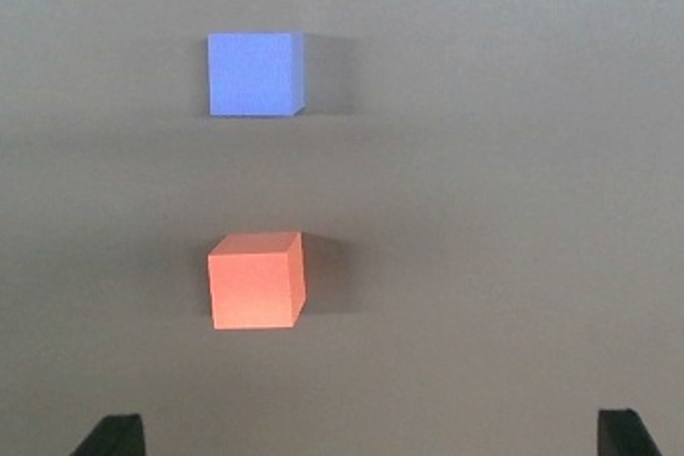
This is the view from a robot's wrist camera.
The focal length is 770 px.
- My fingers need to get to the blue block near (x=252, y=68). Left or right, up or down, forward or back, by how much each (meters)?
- Seen from the gripper's frame, the fingertips reach the blue block near (x=252, y=68) by moving 0.108 metres left, 0.070 metres up and 0.400 metres forward.
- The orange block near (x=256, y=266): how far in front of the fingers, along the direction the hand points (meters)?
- The remaining forward travel before the fingers are even with the orange block near (x=256, y=266) is 0.416 metres.
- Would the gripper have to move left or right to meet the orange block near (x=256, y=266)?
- To bring the tool in line with the orange block near (x=256, y=266), nudge it left.
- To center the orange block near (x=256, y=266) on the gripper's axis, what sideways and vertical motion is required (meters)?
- To center the orange block near (x=256, y=266) on the tool axis, the gripper moves 0.112 metres left and 0.081 metres down.
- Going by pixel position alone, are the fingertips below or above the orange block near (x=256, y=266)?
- The fingertips appear below the orange block near (x=256, y=266) in the image.
